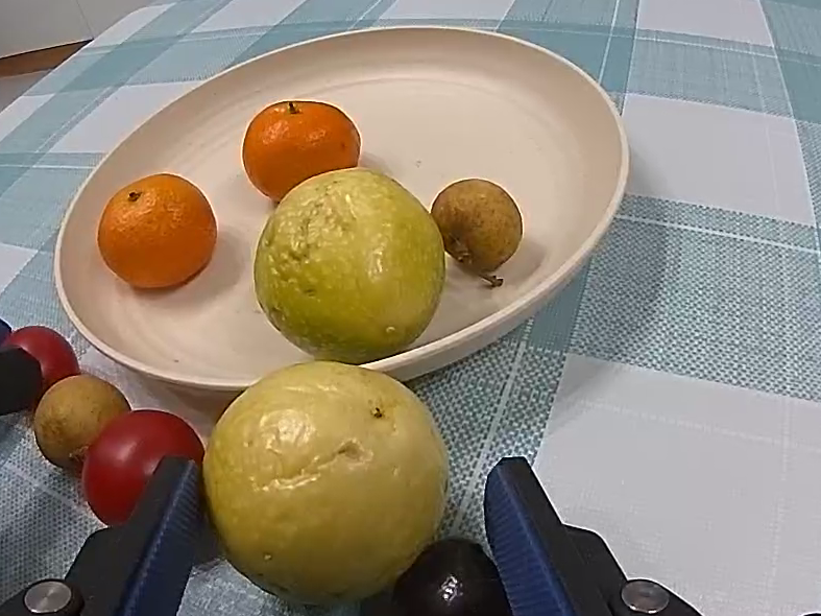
Left/right direction to push the big yellow-green guava to the small brown fruit @ column 478, row 219: right.
Toward the big yellow-green guava, the small brown fruit @ column 478, row 219 must move in the image in this vertical direction: down.
Distance to the camera of the small brown fruit @ column 478, row 219, compared with the big yellow-green guava: farther.
